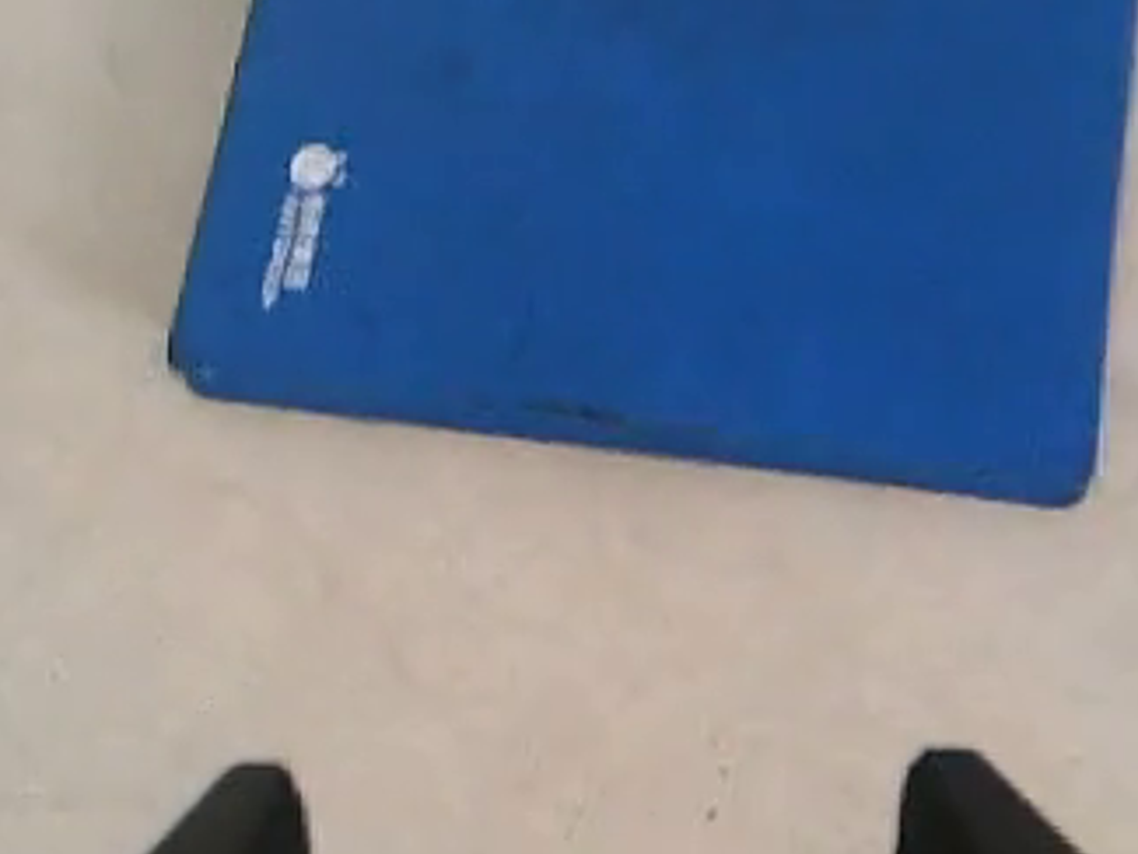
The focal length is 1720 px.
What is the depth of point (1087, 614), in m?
0.342
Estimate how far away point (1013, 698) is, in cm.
33.8
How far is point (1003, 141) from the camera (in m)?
0.353
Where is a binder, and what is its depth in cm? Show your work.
Position in the image: (677, 124)
Endpoints: (234, 70), (1123, 158)
Apparent span = sqrt((1123 - 234)**2 + (158 - 70)**2) = 893 px
Physical span ~ 18.8 cm
Distance = focal length * physical span / apparent span = 1720 * 18.8 / 893 = 36.2 cm
